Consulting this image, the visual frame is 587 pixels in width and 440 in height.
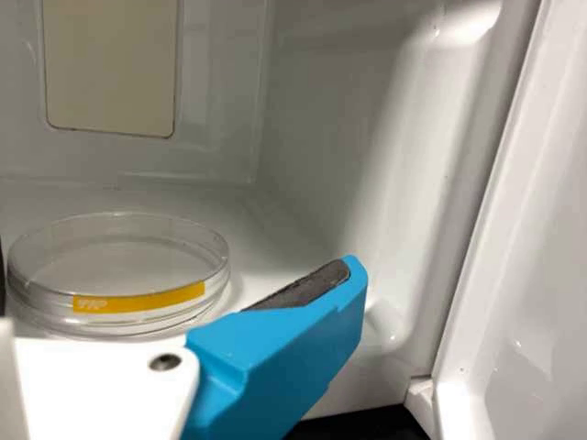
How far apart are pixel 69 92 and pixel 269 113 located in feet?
0.529

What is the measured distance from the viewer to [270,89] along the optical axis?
1.188 feet

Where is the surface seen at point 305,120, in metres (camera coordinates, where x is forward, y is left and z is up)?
(0.291, -0.009, 0.069)

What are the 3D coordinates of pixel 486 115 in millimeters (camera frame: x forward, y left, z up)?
(146, -68, 36)

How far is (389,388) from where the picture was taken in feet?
0.575

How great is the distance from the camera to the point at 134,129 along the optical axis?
1.164 ft

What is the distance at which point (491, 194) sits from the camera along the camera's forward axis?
0.481 ft

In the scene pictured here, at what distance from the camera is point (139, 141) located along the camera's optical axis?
359 mm

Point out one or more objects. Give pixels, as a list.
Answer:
- clear dish (119, 260)
- yellow label (138, 302)

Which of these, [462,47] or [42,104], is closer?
[462,47]

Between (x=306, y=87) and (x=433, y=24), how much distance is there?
137 millimetres

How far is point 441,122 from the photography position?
15.6 centimetres

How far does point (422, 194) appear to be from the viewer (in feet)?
0.539

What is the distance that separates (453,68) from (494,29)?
0.059 feet

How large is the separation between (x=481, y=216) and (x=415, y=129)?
45mm

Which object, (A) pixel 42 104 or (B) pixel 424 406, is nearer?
(B) pixel 424 406

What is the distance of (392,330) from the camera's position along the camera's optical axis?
17.3cm
